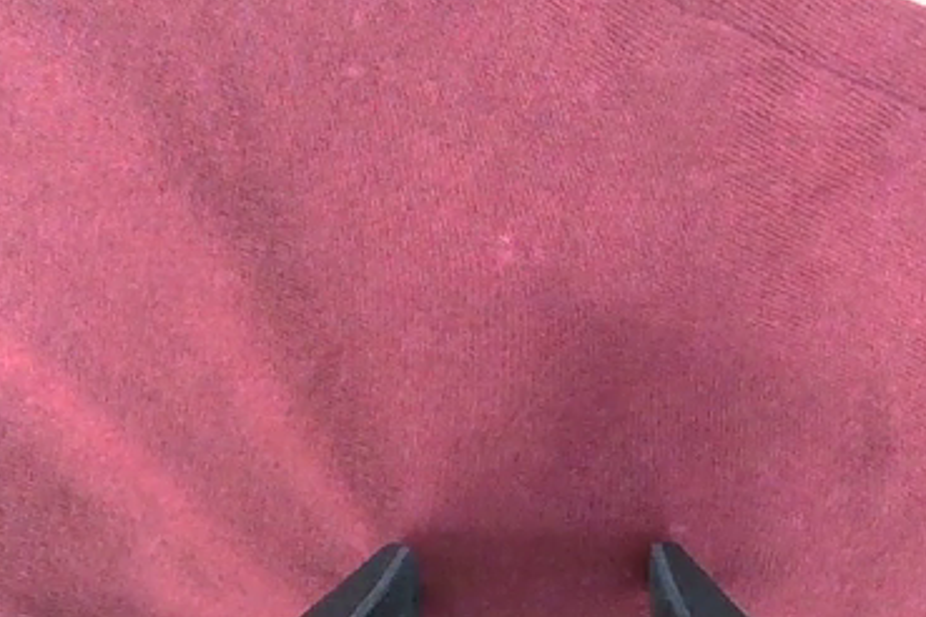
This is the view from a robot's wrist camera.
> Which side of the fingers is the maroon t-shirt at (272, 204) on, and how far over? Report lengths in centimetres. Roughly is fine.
3 cm left.
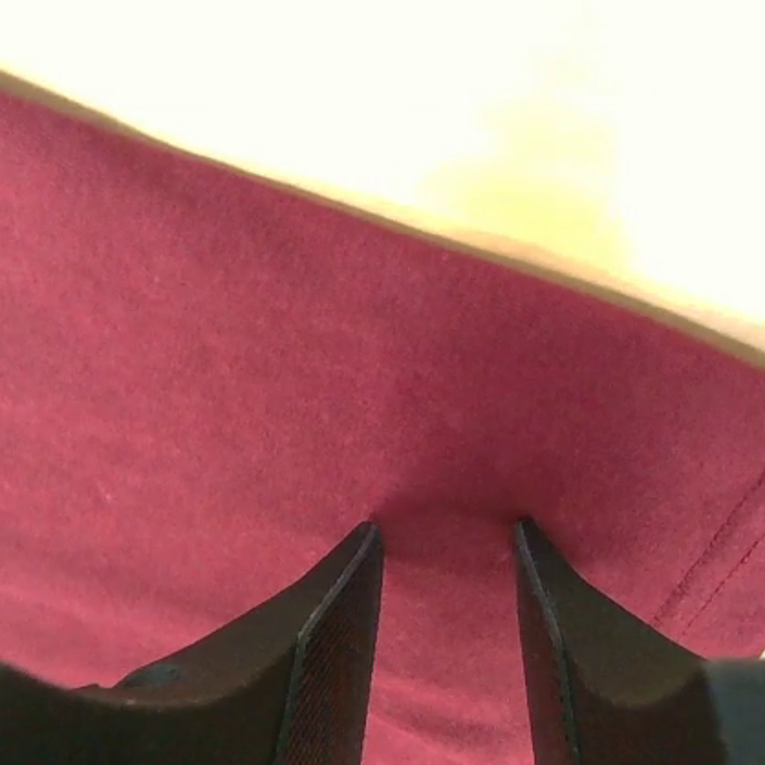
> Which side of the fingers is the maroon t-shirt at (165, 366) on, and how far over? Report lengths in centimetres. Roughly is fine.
6 cm left.
